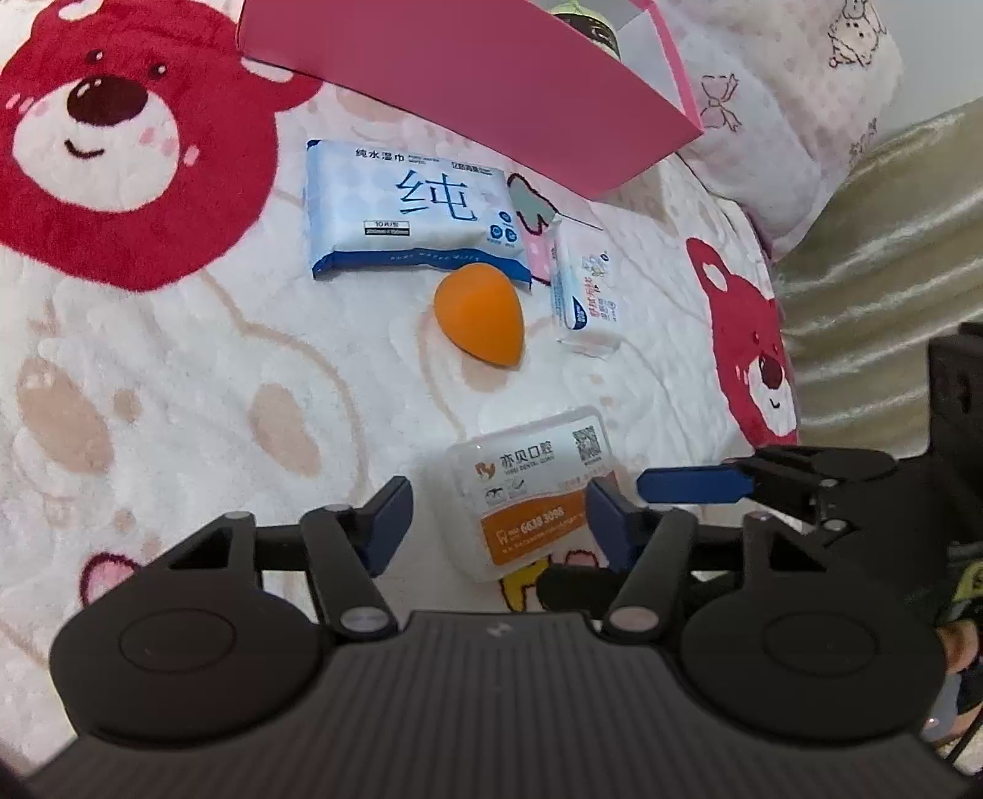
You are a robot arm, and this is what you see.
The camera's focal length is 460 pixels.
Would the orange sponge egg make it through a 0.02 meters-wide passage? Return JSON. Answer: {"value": false}
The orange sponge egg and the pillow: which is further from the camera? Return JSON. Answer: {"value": "pillow"}
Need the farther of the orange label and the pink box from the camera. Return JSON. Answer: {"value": "pink box"}
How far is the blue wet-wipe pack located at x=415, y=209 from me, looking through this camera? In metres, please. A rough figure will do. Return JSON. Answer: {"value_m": 0.21}
